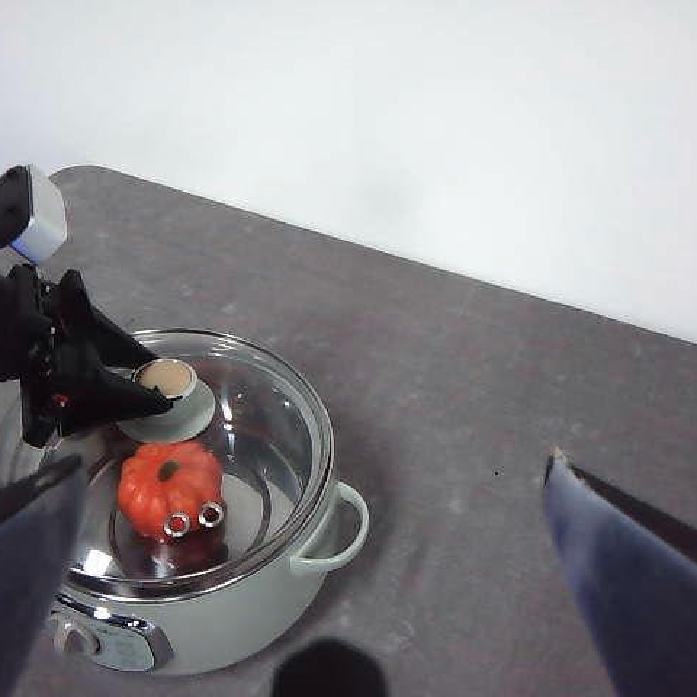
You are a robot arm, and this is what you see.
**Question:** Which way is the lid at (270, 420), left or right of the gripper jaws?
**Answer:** Easy: left.

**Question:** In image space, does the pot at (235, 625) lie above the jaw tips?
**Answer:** No.

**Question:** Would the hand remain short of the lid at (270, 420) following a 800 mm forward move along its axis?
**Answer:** no

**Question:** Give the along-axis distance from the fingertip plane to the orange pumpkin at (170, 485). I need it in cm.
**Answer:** 31.0 cm.

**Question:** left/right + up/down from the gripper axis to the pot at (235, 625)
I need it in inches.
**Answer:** To line the gripper up with the pot at (235, 625) in its own frame, it should move 2.1 in to the left and 10.4 in down.

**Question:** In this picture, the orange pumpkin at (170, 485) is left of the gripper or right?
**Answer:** Left, no doubt.

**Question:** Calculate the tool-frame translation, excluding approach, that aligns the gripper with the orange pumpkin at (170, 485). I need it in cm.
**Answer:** Go 11.1 cm to the left and 20.6 cm down.

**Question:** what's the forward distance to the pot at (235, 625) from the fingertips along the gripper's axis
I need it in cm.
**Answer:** 22.9 cm from the fingertips.

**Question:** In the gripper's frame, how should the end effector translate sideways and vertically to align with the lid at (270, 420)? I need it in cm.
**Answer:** Aligning the claw with the lid at (270, 420) in the gripper's own frame takes 4.0 cm to the left and 19.6 cm down.

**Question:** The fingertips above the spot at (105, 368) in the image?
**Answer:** No.

